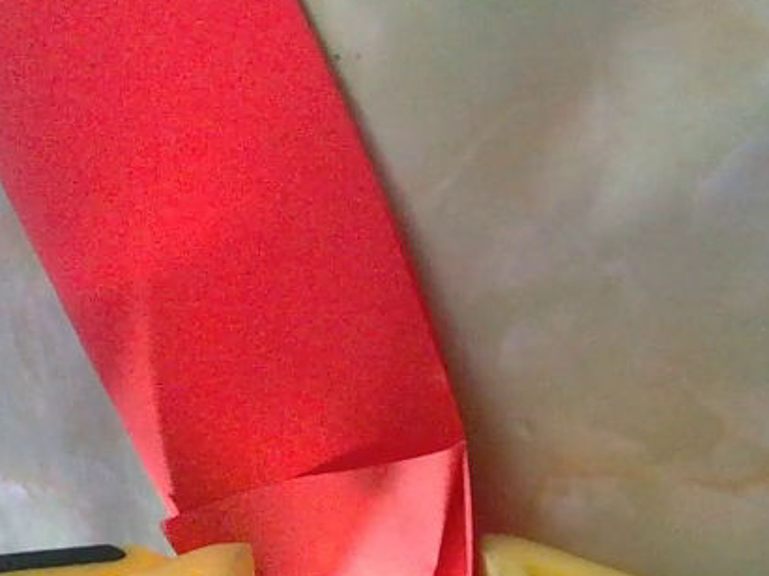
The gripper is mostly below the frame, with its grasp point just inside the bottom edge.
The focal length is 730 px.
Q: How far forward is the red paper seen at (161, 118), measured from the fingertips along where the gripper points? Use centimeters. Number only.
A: 5.2
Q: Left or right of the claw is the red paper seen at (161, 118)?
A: left
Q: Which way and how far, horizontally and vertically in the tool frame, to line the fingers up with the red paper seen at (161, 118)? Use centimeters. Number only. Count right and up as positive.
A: (-3.3, 4.7)
